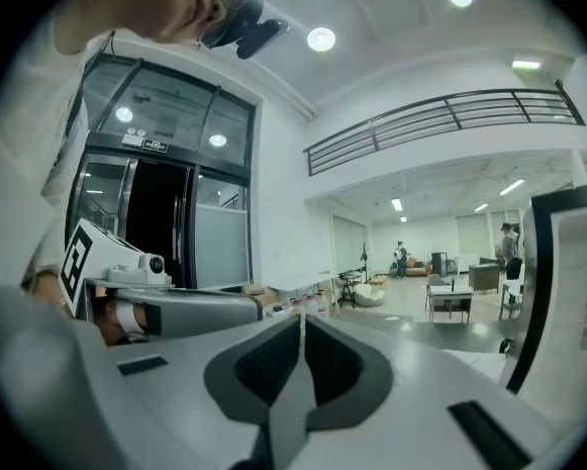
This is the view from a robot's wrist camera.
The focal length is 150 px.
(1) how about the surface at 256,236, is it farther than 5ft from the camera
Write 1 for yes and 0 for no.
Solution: 1
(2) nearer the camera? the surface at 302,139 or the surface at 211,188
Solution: The surface at 211,188
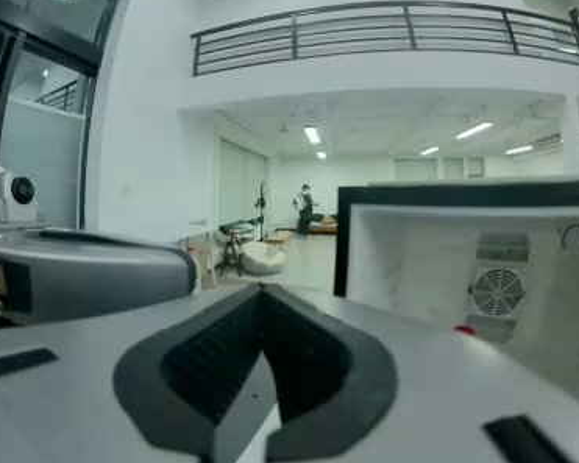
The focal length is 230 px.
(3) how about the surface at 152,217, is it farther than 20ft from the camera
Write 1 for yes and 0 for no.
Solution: 0
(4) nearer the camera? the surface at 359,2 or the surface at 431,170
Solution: The surface at 359,2
